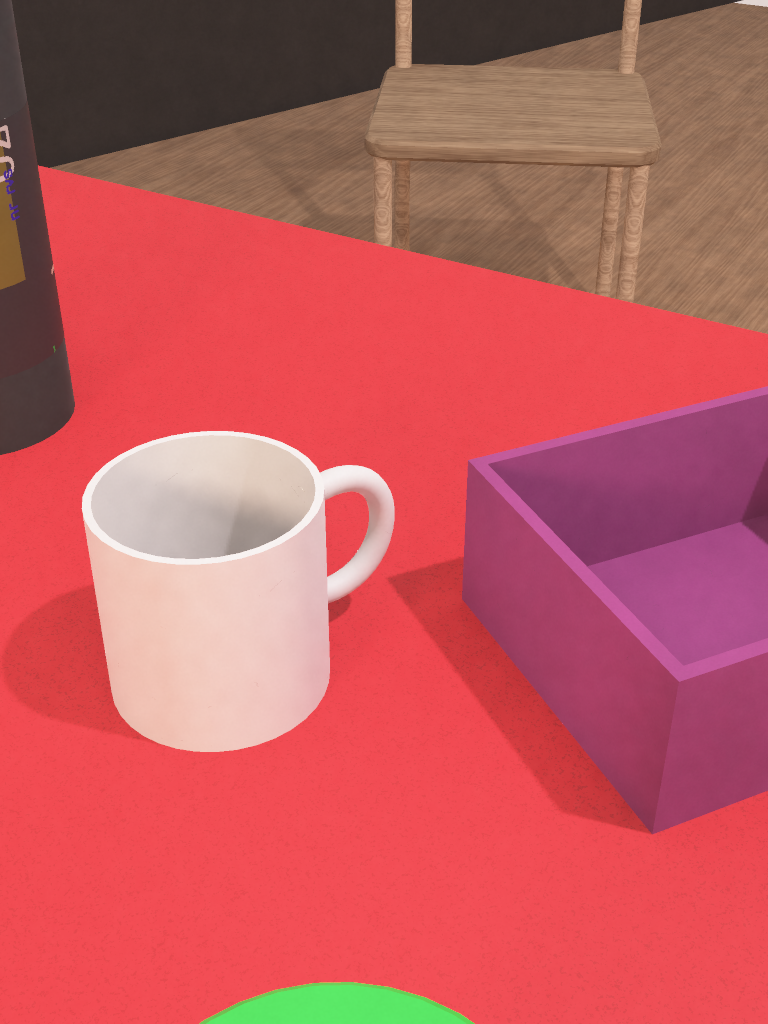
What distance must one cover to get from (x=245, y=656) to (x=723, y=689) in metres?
0.15

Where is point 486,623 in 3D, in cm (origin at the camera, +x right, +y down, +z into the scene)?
(4.1, 4.4, 50.3)

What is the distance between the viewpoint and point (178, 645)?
0.42 m

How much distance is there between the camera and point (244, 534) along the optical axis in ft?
1.61

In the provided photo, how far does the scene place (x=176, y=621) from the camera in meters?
0.42

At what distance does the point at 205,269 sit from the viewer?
31.19 inches

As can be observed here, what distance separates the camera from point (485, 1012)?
0.36 metres

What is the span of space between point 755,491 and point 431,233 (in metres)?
2.30

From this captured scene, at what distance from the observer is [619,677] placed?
0.41 meters

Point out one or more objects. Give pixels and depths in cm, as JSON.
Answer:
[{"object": "mug", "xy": [229, 614], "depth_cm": 41.6}]

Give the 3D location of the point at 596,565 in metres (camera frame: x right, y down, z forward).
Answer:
(0.089, 0.022, 0.534)

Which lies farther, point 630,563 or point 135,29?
point 135,29

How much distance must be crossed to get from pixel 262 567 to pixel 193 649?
3.8 cm

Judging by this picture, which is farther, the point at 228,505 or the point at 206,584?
the point at 228,505

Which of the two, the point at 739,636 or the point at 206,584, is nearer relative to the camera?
the point at 206,584

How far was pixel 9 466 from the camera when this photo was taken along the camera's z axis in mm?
604

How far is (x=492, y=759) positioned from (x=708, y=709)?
85mm

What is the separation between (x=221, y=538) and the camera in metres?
0.49
